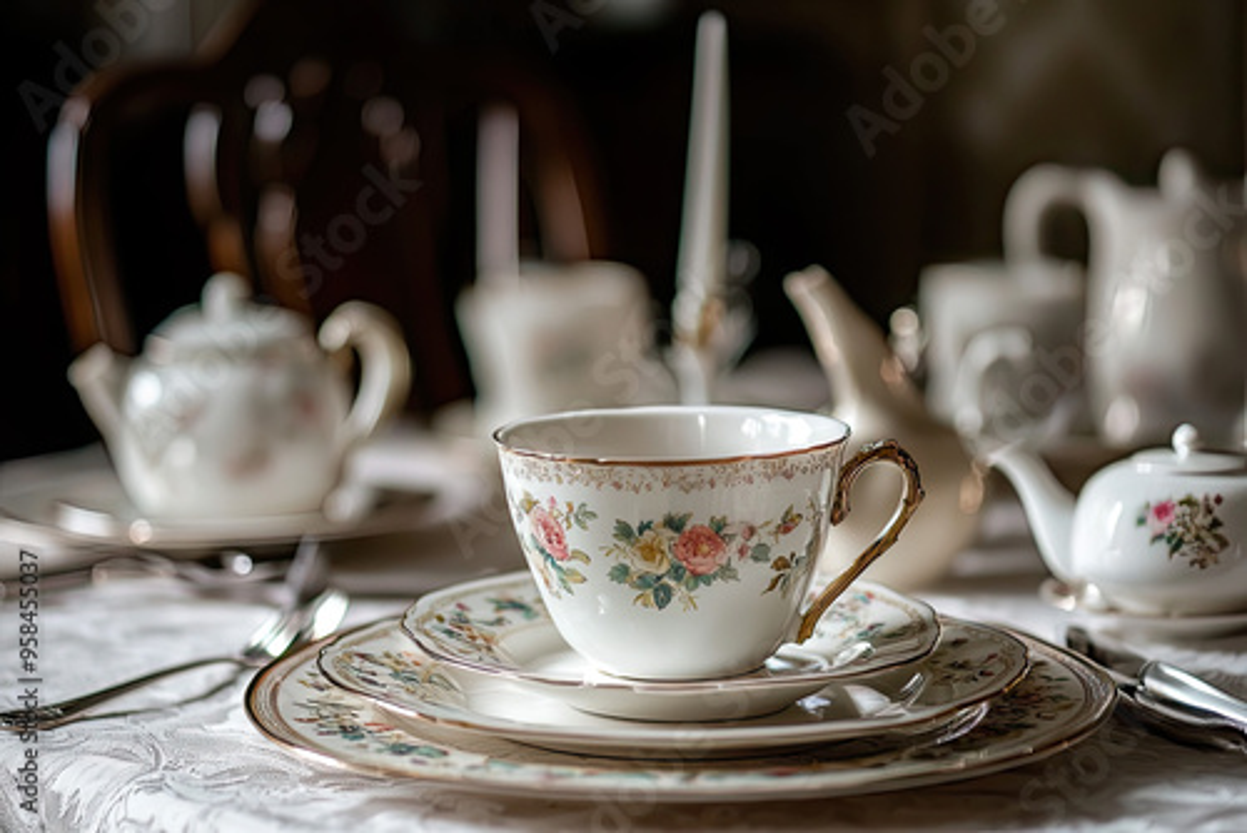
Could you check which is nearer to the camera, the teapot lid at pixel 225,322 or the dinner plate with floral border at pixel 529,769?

The dinner plate with floral border is closer.

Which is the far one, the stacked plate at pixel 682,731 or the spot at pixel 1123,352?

The spot at pixel 1123,352 is more distant.

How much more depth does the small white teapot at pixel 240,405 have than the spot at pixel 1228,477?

That's about 6.7 inches.

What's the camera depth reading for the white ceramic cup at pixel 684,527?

Somewhere near 28.1 inches.

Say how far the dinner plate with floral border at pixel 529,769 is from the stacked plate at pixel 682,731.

It's about 1.7 inches.

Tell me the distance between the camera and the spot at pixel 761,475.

The spot at pixel 761,475 sits about 28.1 inches away.

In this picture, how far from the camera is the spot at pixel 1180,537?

Around 32.0 inches.

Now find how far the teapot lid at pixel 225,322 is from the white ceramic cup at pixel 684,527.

Estimated: 14.2 inches.

